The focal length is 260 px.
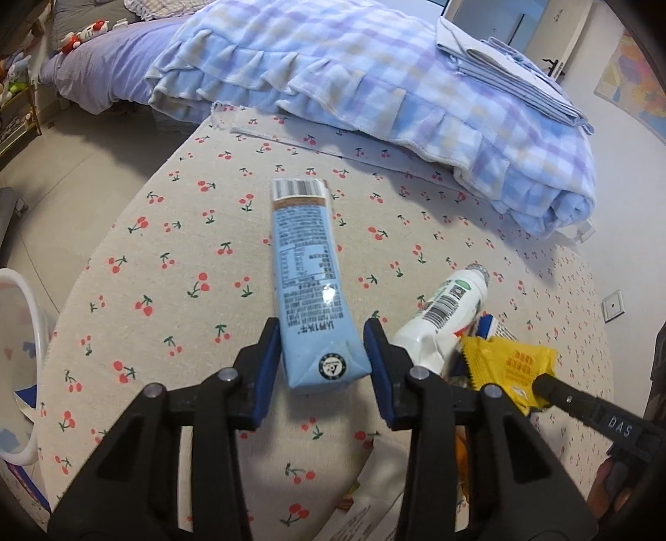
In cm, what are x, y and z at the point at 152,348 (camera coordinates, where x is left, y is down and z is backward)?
(10.2, 5.2, -12.1)

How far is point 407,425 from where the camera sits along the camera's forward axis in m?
0.065

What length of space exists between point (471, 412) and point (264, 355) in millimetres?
77

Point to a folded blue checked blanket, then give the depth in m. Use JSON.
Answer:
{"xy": [375, 83], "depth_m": 0.208}

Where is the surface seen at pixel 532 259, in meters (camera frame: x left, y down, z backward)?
(-0.292, -0.003, -0.270)

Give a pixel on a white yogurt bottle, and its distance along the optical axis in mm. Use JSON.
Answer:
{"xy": [441, 316], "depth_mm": 144}

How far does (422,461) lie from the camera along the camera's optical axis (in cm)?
4.3

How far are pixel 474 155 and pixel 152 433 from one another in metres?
0.291

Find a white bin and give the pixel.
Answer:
(17,333)

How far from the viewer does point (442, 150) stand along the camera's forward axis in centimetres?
21.0

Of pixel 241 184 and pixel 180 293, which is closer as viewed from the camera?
pixel 180 293

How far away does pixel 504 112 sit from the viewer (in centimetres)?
18.9

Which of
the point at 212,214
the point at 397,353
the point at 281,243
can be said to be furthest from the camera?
the point at 212,214

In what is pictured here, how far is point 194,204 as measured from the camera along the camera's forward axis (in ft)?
0.597

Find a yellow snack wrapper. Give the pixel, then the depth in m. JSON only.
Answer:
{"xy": [508, 366], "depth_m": 0.132}

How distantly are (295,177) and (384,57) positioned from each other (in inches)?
6.58

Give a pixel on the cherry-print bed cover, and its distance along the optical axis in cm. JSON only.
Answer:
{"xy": [175, 258], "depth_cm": 15.5}

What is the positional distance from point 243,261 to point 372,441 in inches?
5.70

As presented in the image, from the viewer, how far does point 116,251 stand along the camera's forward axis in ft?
0.470

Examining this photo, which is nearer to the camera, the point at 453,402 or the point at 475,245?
the point at 453,402

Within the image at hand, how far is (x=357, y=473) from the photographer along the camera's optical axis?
0.368 ft

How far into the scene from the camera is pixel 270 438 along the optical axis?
0.115 m

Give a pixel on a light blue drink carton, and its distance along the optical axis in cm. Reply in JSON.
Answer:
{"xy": [310, 283], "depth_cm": 11.4}
